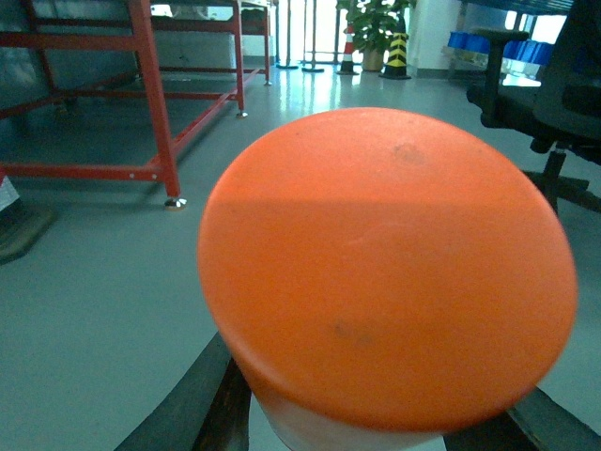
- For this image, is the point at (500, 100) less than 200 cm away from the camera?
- Yes.
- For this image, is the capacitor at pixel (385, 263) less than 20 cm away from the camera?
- Yes.
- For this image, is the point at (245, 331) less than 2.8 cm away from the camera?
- No.
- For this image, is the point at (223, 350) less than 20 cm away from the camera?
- Yes.
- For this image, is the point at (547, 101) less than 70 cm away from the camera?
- No.
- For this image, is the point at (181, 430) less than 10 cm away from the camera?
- Yes.
